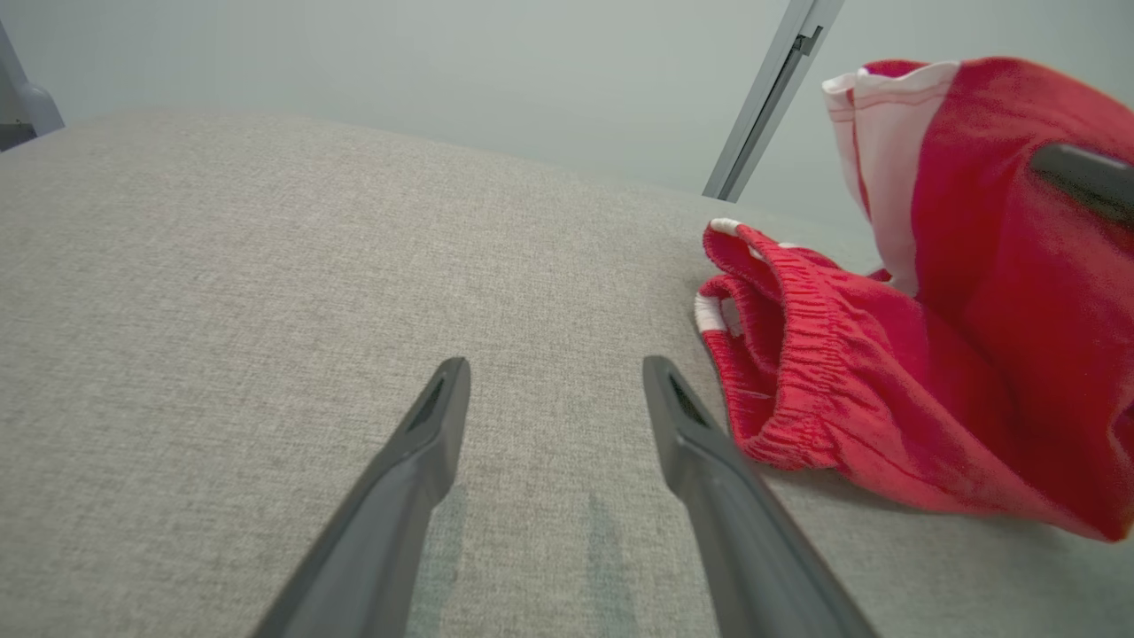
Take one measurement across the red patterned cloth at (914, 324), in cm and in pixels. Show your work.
Actual size ≈ 16.9 cm
Edges: (914, 63), (914, 506)
Size in the image = 506 − 63 = 443 px
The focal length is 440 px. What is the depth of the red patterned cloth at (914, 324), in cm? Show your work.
Distance = focal length × actual size ÷ size in the image = 440 × 16.9 ÷ 443 = 16.8 cm
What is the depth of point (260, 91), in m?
0.55
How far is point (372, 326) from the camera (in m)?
0.18
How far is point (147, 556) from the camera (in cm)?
11.0
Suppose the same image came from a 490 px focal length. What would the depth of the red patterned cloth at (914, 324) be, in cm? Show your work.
Distance = focal length × actual size ÷ size in the image = 490 × 16.9 ÷ 443 = 18.7 cm
